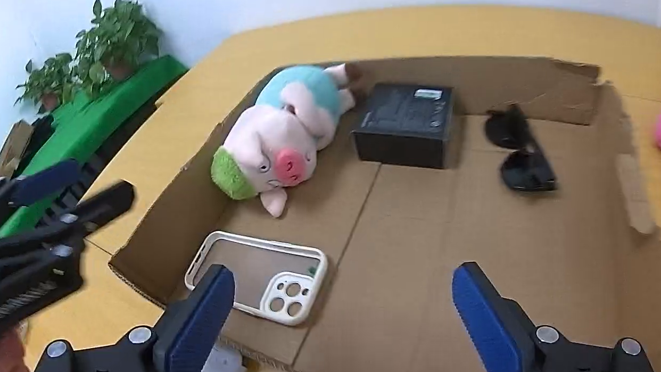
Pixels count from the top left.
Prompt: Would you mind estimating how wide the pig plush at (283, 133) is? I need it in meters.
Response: Just about 0.090 m.

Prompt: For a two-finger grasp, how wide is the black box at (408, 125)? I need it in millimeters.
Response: That'd be about 99 mm.

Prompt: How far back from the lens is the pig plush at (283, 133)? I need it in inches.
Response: Estimated at 12.5 in.

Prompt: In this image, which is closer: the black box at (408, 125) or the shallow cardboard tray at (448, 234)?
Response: the shallow cardboard tray

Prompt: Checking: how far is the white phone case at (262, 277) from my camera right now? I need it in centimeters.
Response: Estimated at 29.8 cm.

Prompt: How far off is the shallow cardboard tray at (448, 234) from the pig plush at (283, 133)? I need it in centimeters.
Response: I'd say 18.4 cm.

